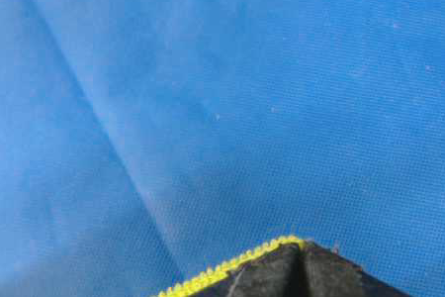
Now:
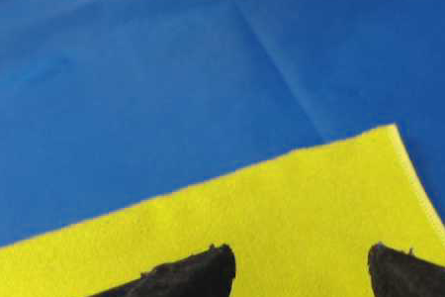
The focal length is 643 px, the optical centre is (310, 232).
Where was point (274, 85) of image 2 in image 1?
[60, 104]
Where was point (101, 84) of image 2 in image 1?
out of view
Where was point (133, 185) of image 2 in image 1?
out of view
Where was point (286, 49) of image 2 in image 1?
[78, 26]
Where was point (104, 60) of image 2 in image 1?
out of view
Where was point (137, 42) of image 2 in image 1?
out of view
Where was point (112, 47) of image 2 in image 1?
out of view
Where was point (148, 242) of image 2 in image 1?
out of view
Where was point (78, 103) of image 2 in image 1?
out of view
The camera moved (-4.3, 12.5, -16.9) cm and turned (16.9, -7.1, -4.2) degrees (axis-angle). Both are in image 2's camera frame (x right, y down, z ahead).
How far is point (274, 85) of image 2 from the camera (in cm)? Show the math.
In image 1: (60, 104)
Lens distortion: small
Without the rotation = (60, 104) rotated by (-16.9, 7.1, 4.2) degrees = (154, 283)
Parallax in y = 283 - 85 = 198 px
Pixels from centre = 283 - 232 = 51 px
Depth = (focal length × move down - pixels from centre × move ahead) / parallax = (643 × 12.5 - 51 × (-16.9)) / 198 = (8037.5 - (-861.9)) / 198 = 8899.4 / 198 = 44.9 cm
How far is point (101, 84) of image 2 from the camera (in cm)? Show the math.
In image 1: out of view, so can't triangulate
Depth by eye ≈ 46.1 cm
